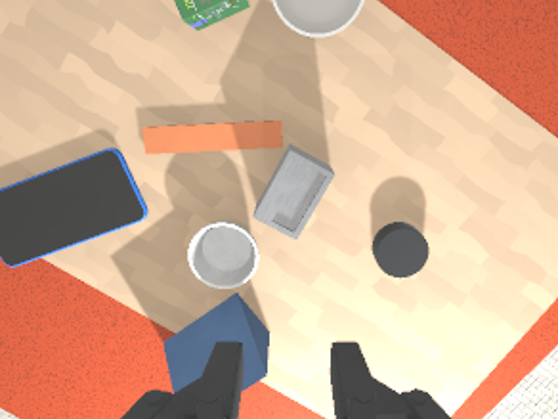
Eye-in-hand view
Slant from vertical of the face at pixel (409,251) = 90 degrees
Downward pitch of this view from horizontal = 75 degrees
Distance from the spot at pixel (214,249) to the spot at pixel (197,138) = 11.0 centimetres
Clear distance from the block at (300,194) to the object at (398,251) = 7.5 centimetres
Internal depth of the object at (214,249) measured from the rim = 2.4 centimetres
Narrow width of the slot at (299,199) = 2.2 centimetres
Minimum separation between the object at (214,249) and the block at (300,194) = 1.9 centimetres
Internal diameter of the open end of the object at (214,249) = 6.1 centimetres
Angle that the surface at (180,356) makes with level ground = 52 degrees
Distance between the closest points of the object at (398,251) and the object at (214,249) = 11.3 centimetres
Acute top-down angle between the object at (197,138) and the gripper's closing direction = 3 degrees
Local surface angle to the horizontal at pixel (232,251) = 0 degrees
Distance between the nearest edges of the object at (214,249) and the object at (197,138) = 6.6 centimetres
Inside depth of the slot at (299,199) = 0.5 centimetres
